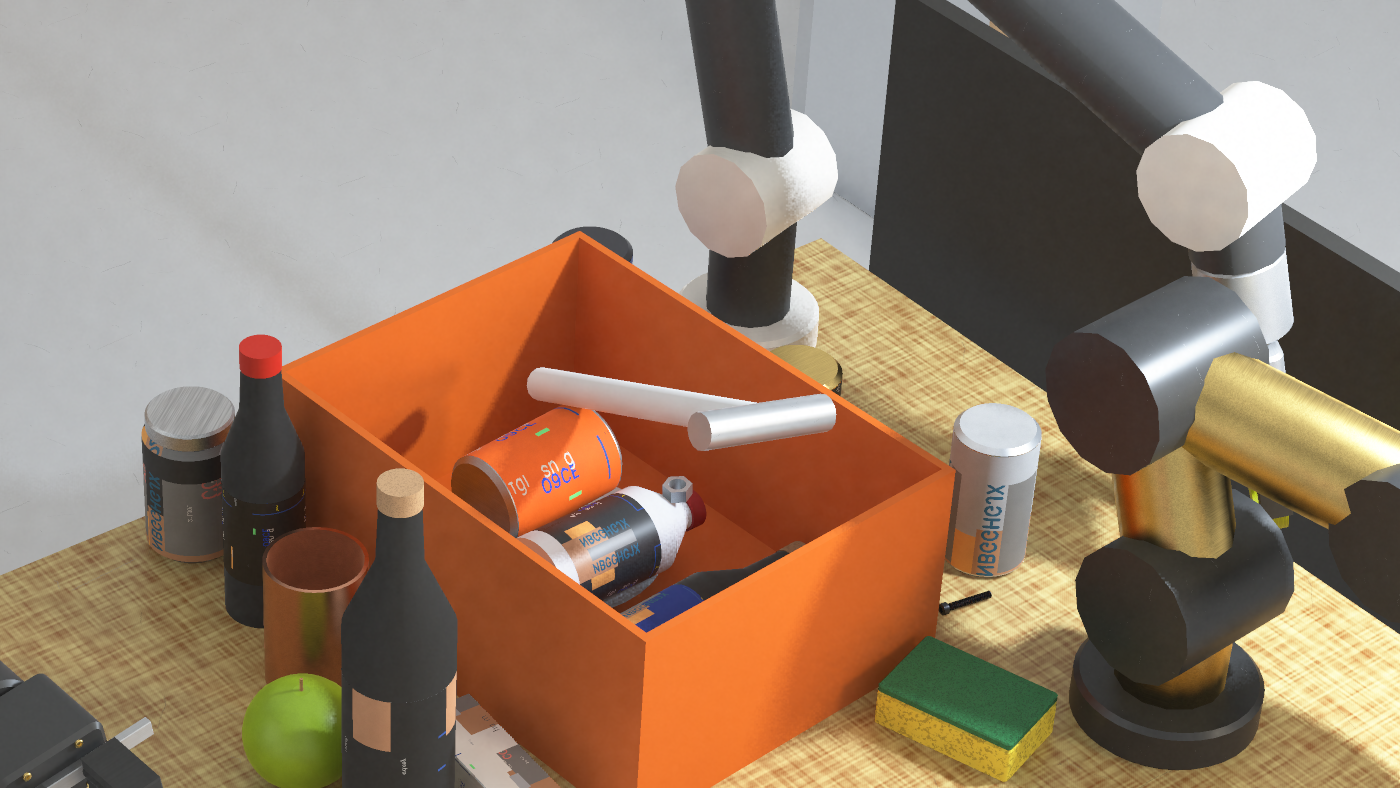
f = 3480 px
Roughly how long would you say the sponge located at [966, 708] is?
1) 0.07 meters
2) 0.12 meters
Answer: 2
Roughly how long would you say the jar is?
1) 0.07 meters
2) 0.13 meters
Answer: 2
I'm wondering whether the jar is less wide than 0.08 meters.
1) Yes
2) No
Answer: 1
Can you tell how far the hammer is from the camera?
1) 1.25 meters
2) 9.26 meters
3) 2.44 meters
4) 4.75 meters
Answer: 3
